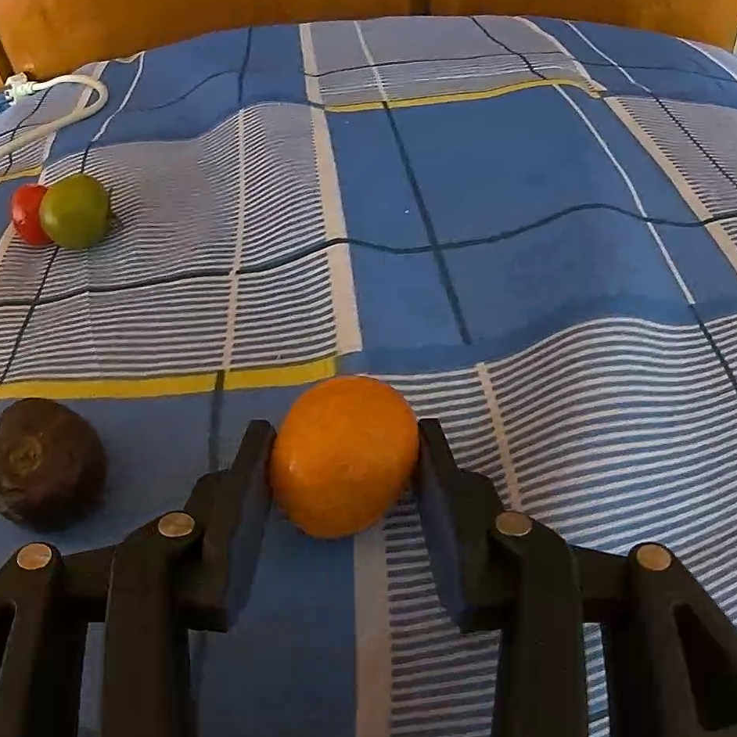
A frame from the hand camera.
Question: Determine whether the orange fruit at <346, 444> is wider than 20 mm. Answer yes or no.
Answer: Yes.

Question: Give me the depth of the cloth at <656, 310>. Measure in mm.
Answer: ~139 mm.

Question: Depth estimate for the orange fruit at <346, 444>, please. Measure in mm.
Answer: ~99 mm.

